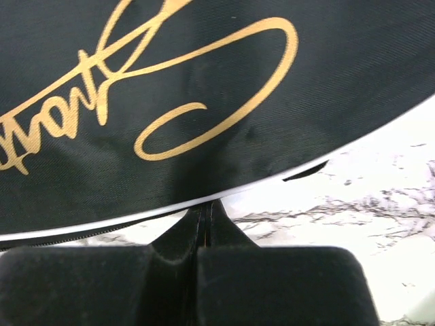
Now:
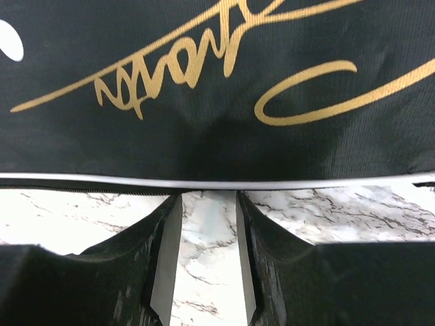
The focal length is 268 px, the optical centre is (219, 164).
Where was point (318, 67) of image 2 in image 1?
moved
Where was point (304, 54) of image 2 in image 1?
moved
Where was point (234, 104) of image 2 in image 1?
moved
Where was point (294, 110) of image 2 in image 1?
moved
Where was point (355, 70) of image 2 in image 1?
moved
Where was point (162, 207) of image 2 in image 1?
on the gripper
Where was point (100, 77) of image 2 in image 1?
out of view
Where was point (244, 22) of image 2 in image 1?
moved
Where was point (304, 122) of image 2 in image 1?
moved
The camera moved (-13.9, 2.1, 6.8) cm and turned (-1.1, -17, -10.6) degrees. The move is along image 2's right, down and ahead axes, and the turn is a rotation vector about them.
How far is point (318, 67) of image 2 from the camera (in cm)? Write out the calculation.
Same point in image 1: it moved, so can't triangulate
Depth by eye ≈ 7.8 cm
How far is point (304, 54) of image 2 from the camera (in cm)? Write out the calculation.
Same point in image 1: it moved, so can't triangulate
Depth by eye ≈ 7.8 cm
